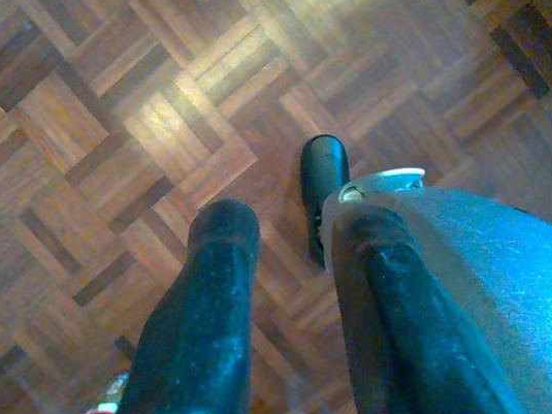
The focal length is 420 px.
**What depth does the camera see pixel (548, 91) at? In cm, please. Roughly is fine.**
~62 cm

**Work out how far pixel (316, 169) is from the camera's viewpoint. In cm, please. Roughly is fine.**
~59 cm

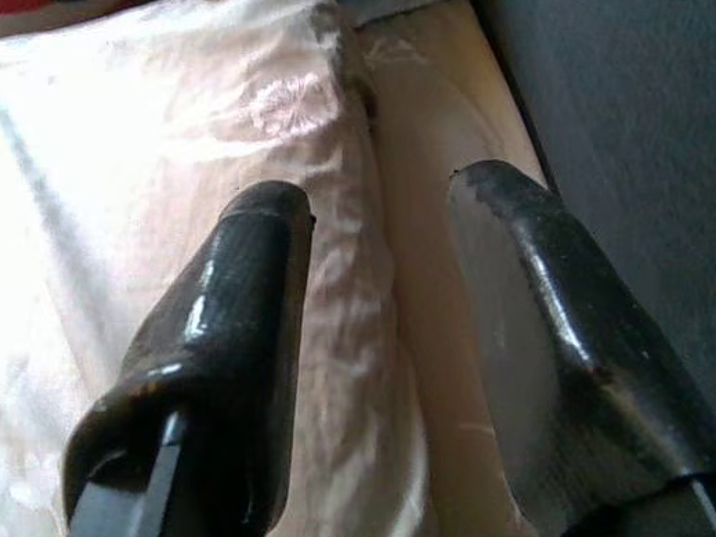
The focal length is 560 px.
**What depth does the camera see pixel (513, 29) at? In cm, please. Roughly is fine.**
~48 cm

**Work out how far pixel (35, 130) is from the camera's viewpoint. In cm, please. Roughly is fine.**
~39 cm

